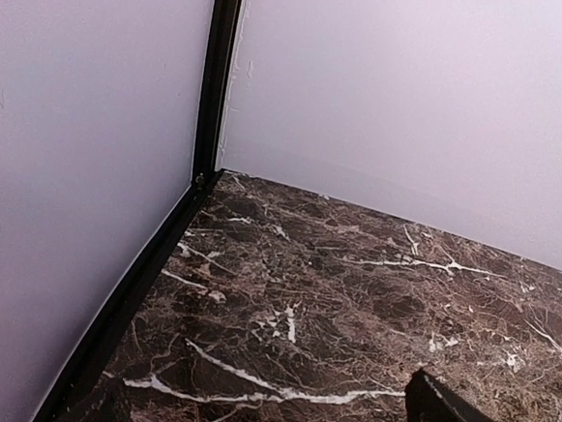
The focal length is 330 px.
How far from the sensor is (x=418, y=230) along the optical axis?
0.47 metres

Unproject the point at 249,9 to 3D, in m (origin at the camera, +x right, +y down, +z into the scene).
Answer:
(-0.041, -0.281, 0.403)

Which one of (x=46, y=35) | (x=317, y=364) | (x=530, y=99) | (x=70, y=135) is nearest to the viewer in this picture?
(x=46, y=35)

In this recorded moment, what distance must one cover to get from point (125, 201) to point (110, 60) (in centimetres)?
14.0

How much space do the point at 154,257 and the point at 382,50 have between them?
0.39 metres

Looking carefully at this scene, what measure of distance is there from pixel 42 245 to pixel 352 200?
0.44 metres

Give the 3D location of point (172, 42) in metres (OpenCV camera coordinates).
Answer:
(-0.112, -0.180, 0.308)

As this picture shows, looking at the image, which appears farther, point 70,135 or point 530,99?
point 530,99

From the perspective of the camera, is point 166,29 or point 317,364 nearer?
point 317,364

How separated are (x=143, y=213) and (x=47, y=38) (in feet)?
0.77

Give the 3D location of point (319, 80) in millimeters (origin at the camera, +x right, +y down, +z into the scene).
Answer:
(56, -183, 442)

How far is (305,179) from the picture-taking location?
52.1 cm

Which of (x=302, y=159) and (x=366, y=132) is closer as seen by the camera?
(x=366, y=132)

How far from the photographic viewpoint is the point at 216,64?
430mm

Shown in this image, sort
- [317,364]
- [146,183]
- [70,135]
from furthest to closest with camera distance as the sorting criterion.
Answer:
1. [146,183]
2. [317,364]
3. [70,135]

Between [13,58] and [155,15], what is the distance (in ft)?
0.55

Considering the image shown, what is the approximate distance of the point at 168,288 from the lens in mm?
286

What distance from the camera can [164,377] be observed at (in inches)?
8.37

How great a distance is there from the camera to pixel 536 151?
0.43m

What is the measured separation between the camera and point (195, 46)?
0.38 metres

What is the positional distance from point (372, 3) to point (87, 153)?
0.39 m

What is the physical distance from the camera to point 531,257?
1.714 feet

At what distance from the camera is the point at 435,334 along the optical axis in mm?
307
